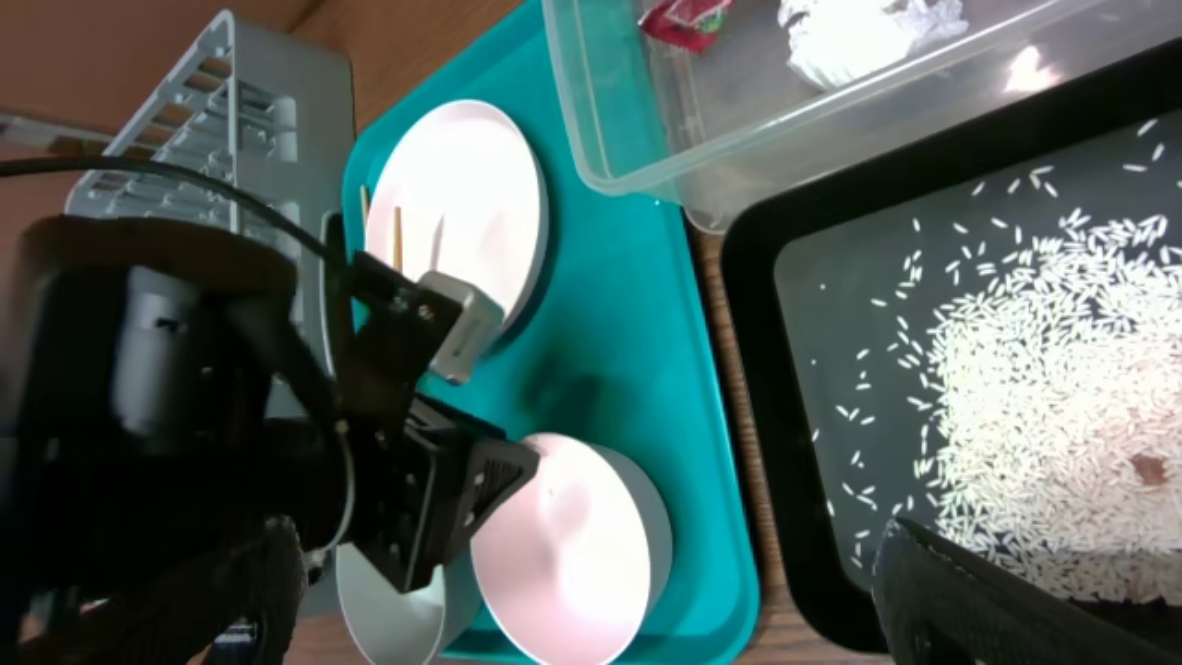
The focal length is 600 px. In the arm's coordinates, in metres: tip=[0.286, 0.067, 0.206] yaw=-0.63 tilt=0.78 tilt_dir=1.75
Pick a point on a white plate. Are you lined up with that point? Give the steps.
White plate: pixel (462, 174)
Spot straight below the gripper: (865, 441)
Gap right in the image ~ -0.265 m
Gap up in the image ~ 0.175 m
Image right, in the arm's axes = (cos(yaw), sin(yaw)) = (cos(-0.63), sin(-0.63)) = (0.808, -0.589)
Image up, in the arm's axes = (-sin(yaw), cos(yaw)) = (0.589, 0.808)
Move = gap right * image right + gap up * image up = -0.265 * (0.808, -0.589) + 0.175 * (0.589, 0.808) = (-0.111, 0.297) m
New position = tip + move = (0.286, 0.067) + (-0.111, 0.297) = (0.175, 0.364) m
Distance to move = sqrt((-0.111)**2 + 0.297**2) = 0.317 m
Lined up (within 0.02 m)? 0.317 >= 0.02, so no
